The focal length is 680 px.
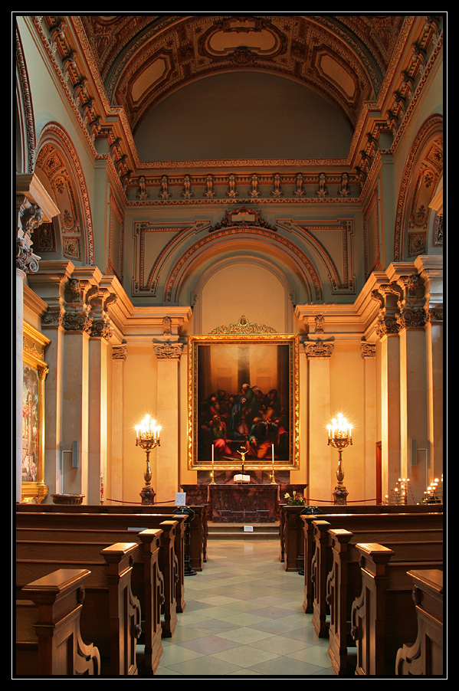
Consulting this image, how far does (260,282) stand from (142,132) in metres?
5.45

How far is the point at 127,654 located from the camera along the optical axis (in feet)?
16.7

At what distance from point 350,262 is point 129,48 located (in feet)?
25.7

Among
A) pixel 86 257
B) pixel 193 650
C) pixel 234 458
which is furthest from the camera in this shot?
pixel 234 458

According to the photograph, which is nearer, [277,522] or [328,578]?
[328,578]

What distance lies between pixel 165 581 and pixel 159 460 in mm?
10568

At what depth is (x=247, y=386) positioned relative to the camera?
1839 centimetres

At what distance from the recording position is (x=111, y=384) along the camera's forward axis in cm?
1800

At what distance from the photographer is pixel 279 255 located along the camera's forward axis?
19.0 meters

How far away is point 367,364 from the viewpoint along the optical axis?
18.0m

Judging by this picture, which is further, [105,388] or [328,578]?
[105,388]

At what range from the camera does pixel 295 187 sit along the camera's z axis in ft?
62.2

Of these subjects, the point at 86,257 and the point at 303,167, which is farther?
the point at 303,167

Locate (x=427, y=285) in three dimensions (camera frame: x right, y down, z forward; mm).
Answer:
(3861, -1170, 13156)

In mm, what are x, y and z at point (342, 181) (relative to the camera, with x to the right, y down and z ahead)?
(3131, -4517, 18672)

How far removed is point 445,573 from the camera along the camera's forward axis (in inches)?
120

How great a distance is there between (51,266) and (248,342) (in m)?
6.79

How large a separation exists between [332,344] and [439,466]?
5.95 meters

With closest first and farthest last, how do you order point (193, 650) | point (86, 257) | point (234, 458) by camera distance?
1. point (193, 650)
2. point (86, 257)
3. point (234, 458)

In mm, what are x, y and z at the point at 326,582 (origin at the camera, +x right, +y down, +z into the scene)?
(1010, 2481, 7074)

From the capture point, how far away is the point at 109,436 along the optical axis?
17.6 metres

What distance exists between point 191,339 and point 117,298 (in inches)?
123

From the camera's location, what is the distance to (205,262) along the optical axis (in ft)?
63.0
